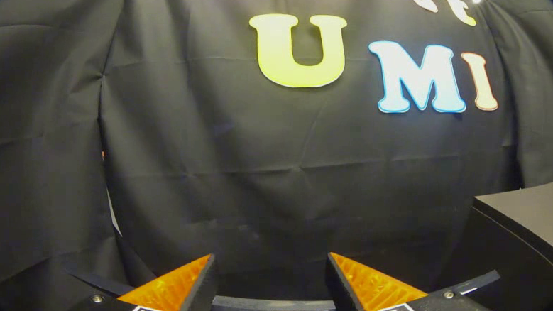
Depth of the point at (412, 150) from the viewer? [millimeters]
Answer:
approx. 693 millimeters
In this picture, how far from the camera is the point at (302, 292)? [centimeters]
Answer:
approx. 74.0 centimeters
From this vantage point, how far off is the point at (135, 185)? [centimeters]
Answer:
approx. 59.8 centimeters
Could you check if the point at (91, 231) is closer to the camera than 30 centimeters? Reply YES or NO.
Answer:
NO
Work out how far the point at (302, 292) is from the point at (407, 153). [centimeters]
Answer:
approx. 70.4 centimeters
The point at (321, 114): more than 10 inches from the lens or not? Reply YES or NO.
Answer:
YES
